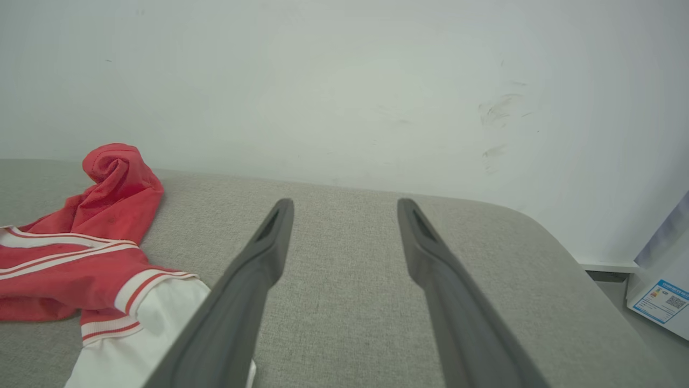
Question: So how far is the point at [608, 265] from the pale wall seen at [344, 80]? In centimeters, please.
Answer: Straight line: 88.9cm.

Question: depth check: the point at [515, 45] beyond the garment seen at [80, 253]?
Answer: yes

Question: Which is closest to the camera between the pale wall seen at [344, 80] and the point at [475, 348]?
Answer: That's the point at [475, 348].

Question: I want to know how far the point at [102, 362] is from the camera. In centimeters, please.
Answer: Maybe 18.1cm.

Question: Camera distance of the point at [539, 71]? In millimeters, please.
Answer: Roughly 498mm from the viewpoint.

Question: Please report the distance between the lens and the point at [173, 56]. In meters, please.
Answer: I'd say 0.541m.

